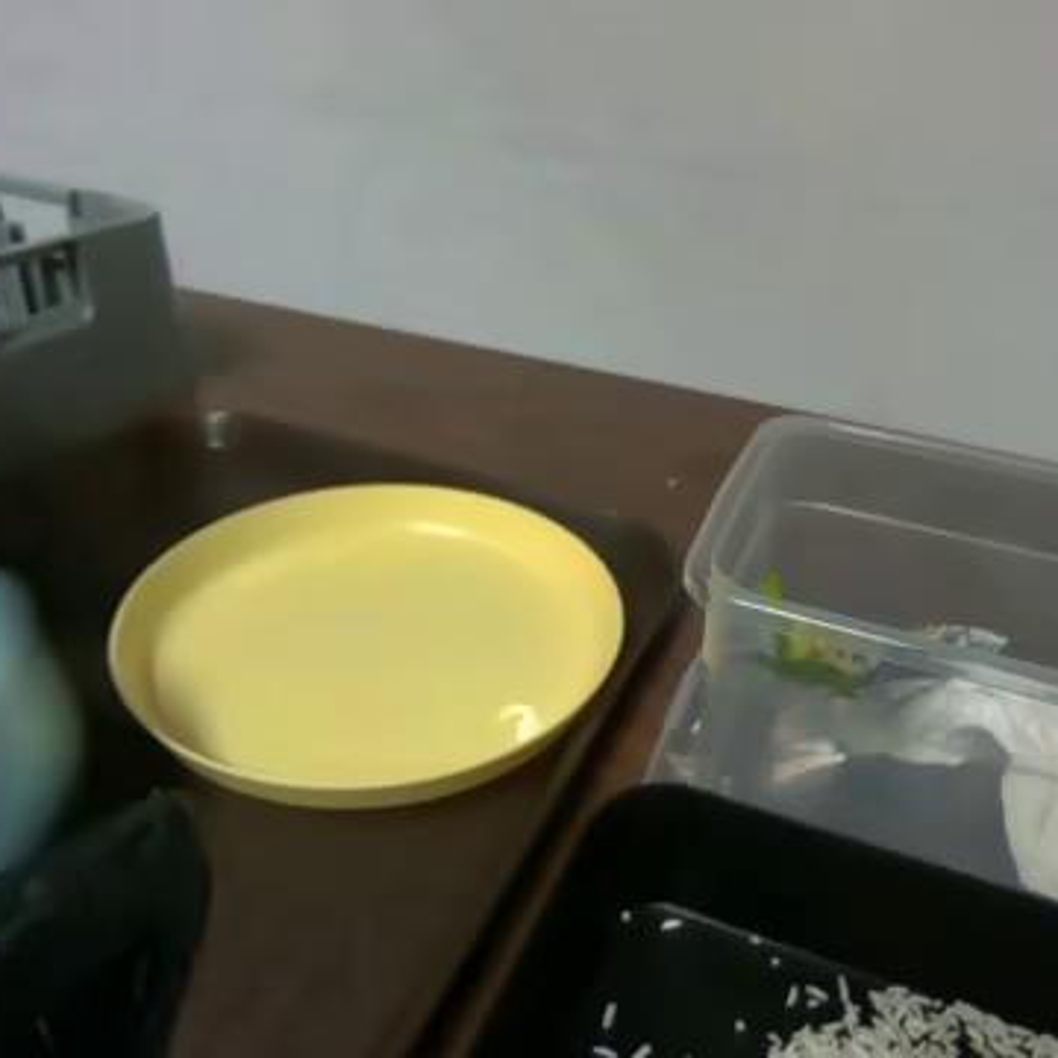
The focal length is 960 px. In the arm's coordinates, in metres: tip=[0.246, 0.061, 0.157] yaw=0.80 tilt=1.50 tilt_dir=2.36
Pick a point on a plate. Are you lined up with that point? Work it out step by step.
Plate: pixel (365, 636)
Where the gripper would land if lowered vertically: below the image
Error right in the image ≈ -0.105 m
Error up in the image ≈ 0.240 m
Image right, in the arm's axes = (cos(yaw), sin(yaw)) = (cos(0.80), sin(0.80)) = (0.697, 0.717)
Image up, in the arm's axes = (-sin(yaw), cos(yaw)) = (-0.717, 0.697)
Move = error right * image right + error up * image up = -0.105 * (0.697, 0.717) + 0.240 * (-0.717, 0.697) = (-0.245, 0.092) m
Goal = tip + move = (0.246, 0.061) + (-0.245, 0.092) = (0.001, 0.153) m
Length of the move = sqrt((-0.245)^2 + 0.092^2) = 0.262 m
Lined up (within 0.02 m)? 0.262 >= 0.02, so no
